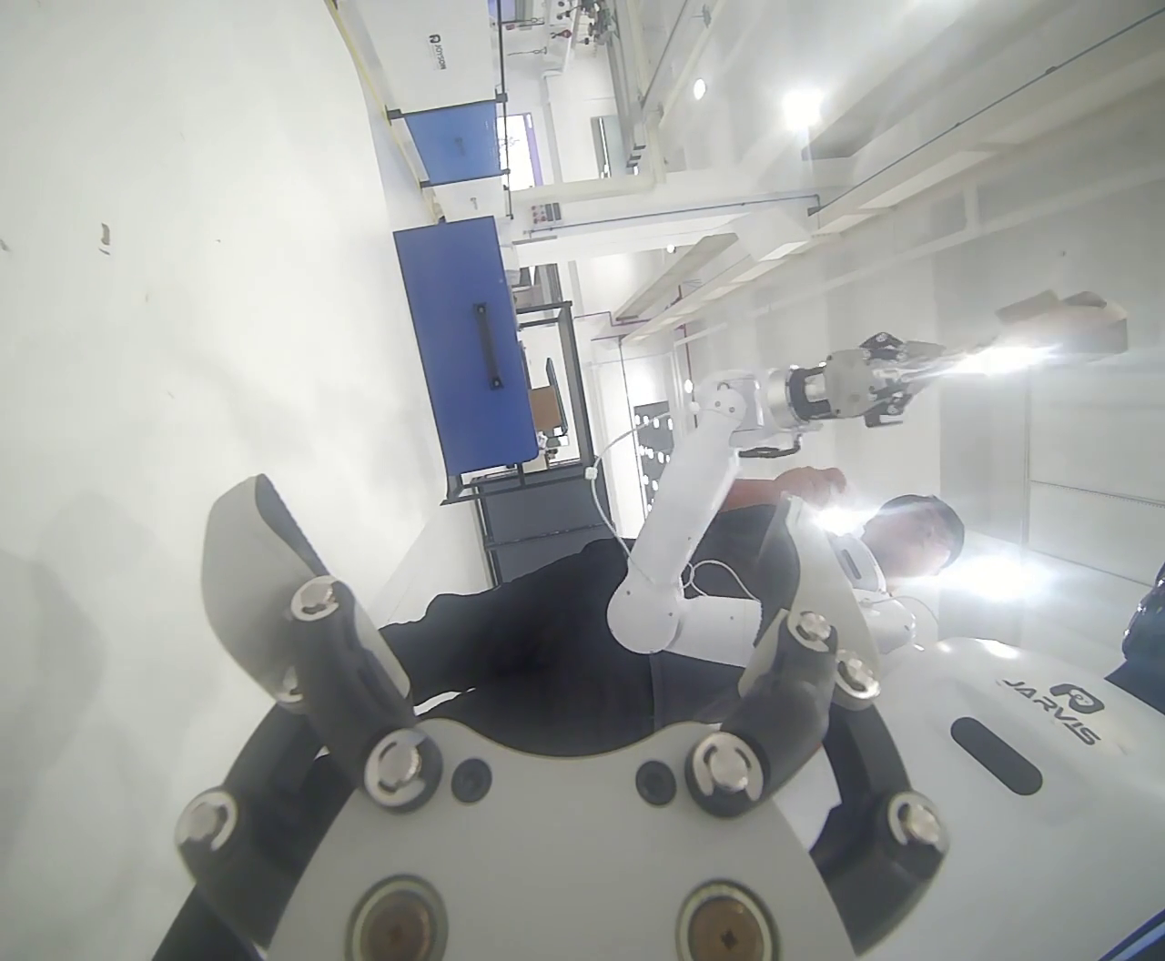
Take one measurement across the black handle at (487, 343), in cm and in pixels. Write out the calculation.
Real size ≈ 13.7 cm
Endpoints: (479, 303), (497, 389)
Size in pixels = √((497 − 479)² + (389 − 303)²) = 88 px
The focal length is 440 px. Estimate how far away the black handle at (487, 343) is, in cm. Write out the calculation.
Distance = focal length × real size / size in pixels = 440 × 13.7 / 88 = 68.5 cm
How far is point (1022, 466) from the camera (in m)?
3.826
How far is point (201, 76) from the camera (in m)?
0.203
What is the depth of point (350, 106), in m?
0.481
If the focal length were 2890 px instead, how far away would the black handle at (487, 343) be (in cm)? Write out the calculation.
Distance = focal length × real size / size in pixels = 2890 × 13.7 / 88 = 449.9 cm
